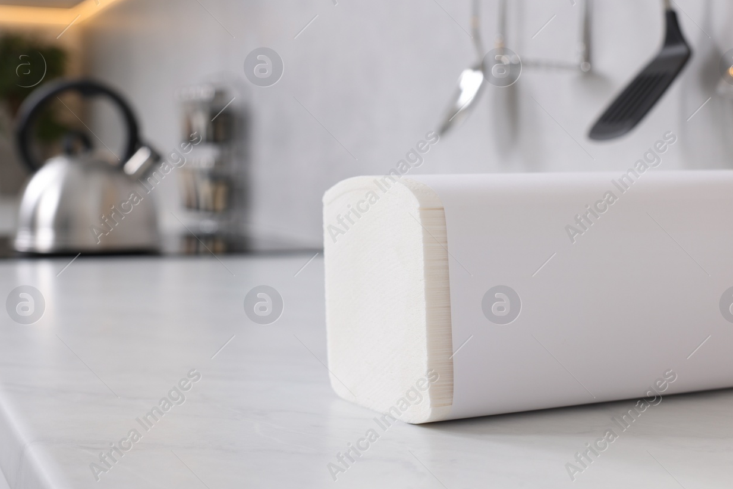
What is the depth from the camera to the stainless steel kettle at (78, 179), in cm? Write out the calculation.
Edges: (87, 78), (87, 253)
Real size across the line of sight ≈ 28.3 cm
Apparent size = 253 − 78 = 175 px
Focal length ≈ 910 px
Depth = focal length × real size ÷ apparent size = 910 × 28.3 ÷ 175 = 147.2 cm
